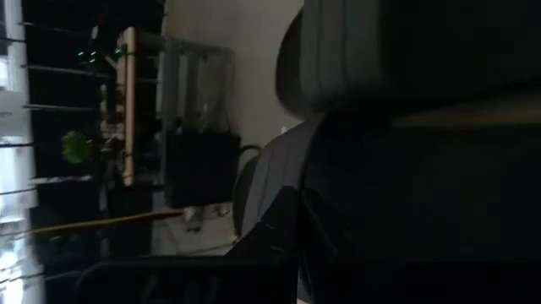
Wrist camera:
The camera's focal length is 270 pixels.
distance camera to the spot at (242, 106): 246.1 cm
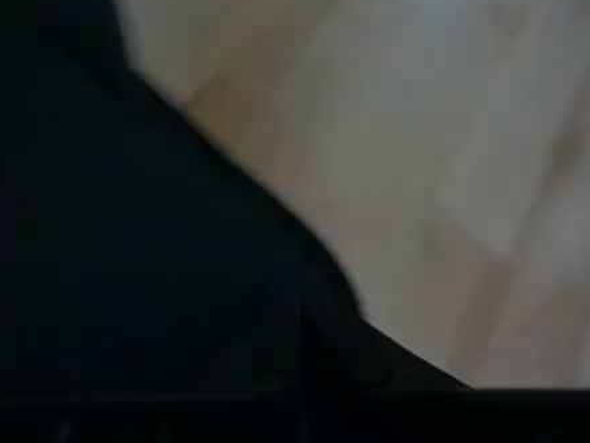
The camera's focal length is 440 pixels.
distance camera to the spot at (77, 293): 10.6 cm
